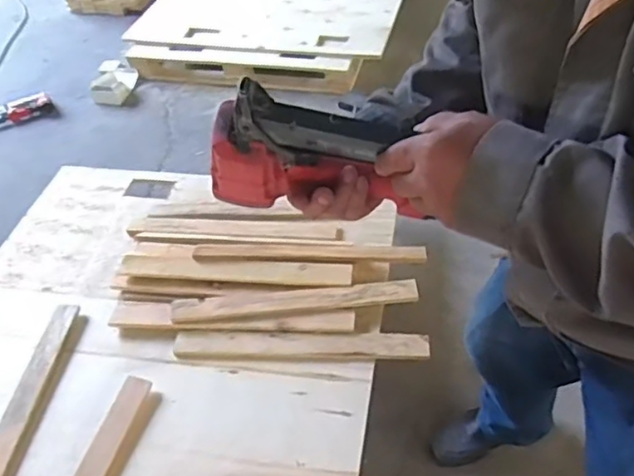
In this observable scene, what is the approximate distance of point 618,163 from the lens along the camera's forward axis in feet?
1.347

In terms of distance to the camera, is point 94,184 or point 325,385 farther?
point 94,184

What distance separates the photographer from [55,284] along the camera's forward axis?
160.6cm

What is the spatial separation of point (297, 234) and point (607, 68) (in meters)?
1.233

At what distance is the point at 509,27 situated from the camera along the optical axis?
1.620ft

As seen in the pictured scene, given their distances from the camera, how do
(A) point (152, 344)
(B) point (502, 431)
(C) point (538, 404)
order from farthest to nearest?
(A) point (152, 344) > (B) point (502, 431) > (C) point (538, 404)

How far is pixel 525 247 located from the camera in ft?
1.515

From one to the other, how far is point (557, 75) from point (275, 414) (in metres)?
1.006

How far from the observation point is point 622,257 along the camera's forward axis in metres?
0.397

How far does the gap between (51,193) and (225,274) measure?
0.701 meters

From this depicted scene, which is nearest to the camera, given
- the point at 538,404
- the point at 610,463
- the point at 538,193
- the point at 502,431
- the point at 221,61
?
the point at 538,193

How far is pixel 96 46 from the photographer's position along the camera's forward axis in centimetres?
257.7

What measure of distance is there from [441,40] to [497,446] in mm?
955

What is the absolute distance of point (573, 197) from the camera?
43.3 cm

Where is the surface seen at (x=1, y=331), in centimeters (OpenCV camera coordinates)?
(-75.6, 22.3, 150.7)

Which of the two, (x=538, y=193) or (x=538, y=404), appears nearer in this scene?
(x=538, y=193)

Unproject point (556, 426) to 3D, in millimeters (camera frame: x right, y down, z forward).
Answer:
(526, 414, 1312)

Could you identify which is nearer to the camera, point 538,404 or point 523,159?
point 523,159

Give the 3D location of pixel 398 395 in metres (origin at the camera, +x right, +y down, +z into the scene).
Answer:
(0.189, 0.363, 1.401)

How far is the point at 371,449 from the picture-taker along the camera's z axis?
133.7 centimetres

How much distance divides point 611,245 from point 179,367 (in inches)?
45.50

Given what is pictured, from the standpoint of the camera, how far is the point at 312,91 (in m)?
2.248

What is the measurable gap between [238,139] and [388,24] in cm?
194.8
